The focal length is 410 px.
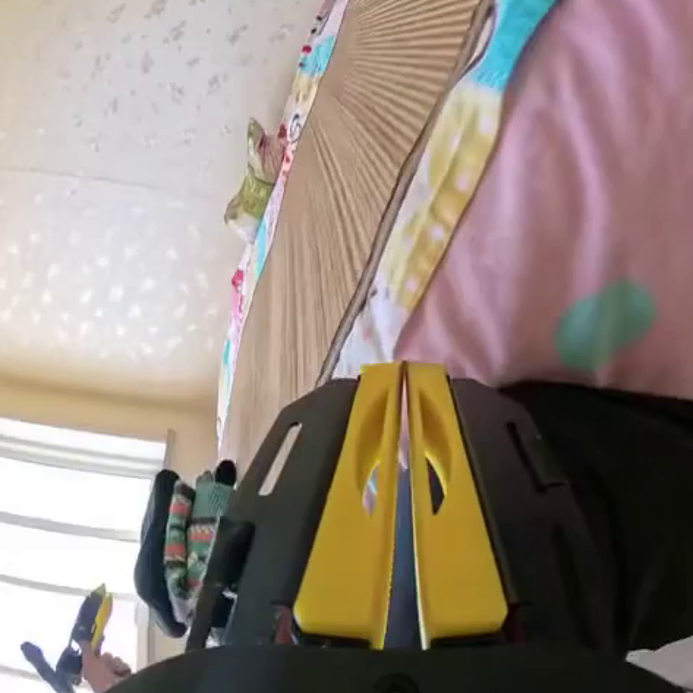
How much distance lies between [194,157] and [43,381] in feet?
5.797

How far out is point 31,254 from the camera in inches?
70.24

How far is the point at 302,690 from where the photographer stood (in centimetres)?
4.2

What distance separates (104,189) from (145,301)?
629 mm

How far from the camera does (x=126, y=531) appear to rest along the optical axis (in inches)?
80.51

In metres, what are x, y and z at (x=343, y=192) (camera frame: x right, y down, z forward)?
(-0.006, -0.169, 0.437)

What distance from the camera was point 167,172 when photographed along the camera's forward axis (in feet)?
5.562

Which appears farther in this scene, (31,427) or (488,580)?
(31,427)

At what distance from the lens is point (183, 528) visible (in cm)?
83.4

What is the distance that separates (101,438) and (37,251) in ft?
3.779

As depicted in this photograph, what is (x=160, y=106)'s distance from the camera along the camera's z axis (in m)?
1.508

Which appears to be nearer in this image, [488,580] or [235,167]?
[488,580]

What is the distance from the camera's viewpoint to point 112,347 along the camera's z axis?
2230 millimetres

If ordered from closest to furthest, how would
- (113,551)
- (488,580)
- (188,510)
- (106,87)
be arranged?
(488,580) < (188,510) < (106,87) < (113,551)

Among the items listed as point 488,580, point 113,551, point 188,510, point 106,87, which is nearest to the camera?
point 488,580

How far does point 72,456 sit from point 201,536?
2041 mm

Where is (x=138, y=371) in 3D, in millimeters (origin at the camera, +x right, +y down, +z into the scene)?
(-1285, 135, 2368)

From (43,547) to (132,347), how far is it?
1260 millimetres

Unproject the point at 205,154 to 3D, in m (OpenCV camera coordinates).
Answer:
(-0.633, -0.847, 1.676)

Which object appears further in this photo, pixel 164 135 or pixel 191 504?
pixel 164 135

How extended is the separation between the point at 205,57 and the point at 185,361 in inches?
63.55

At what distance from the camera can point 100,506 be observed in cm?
212.1

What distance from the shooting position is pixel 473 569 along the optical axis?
0.061 metres
